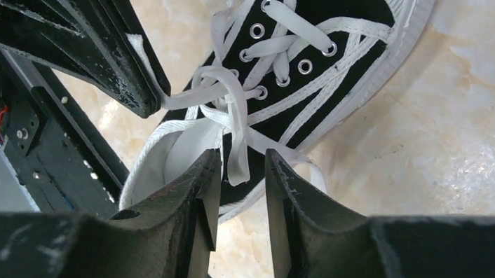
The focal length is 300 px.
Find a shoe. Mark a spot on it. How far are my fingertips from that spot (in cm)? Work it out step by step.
Where the fingertips would meet: at (240, 155), depth ≈ 14.9 cm
Shoe: at (315, 40), depth ≈ 16.0 cm
Forward = object depth - fingertip depth = 16.0 - 14.9 = 1.1 cm
Right of the fingertips ≈ 3.9 cm
Down from the fingertips ≈ -6.0 cm
Distance = sqrt(forward^2 + right^2 + down^2) = sqrt(1.1^2 + 3.9^2 + (-6.0)^2) = 7.2 cm
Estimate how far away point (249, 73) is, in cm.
16.6
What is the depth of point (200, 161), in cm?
12.2
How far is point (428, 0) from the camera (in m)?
0.155
